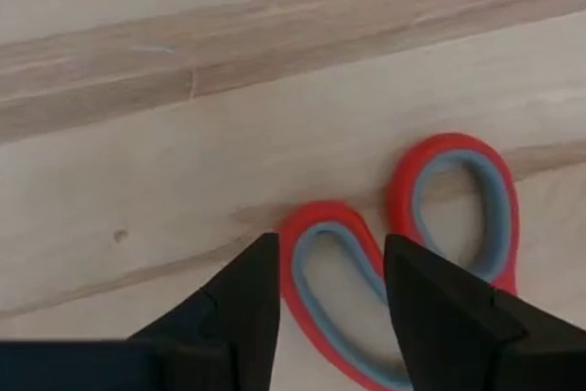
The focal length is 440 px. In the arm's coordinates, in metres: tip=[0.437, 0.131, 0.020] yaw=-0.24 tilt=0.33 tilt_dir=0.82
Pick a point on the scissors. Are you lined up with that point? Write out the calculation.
Scissors: pixel (403, 202)
Where the gripper would land: (311, 233)
Error right in the image ≈ 0.028 m
Error up in the image ≈ 0.009 m
Image right, in the arm's axes = (cos(yaw), sin(yaw)) = (cos(-0.24), sin(-0.24)) = (0.971, -0.238)
Image up, in the arm's axes = (-sin(yaw), cos(yaw)) = (0.238, 0.971)
Move = error right · image right + error up · image up = 0.028 · (0.971, -0.238) + 0.009 · (0.238, 0.971) = (0.029, 0.002) m
New position = tip + move = (0.437, 0.131) + (0.029, 0.002) = (0.466, 0.133) m
Length of the move = √(0.029² + 0.002²) = 0.029 m
Lined up (within 0.02 m)? 0.029 ≥ 0.02, so no
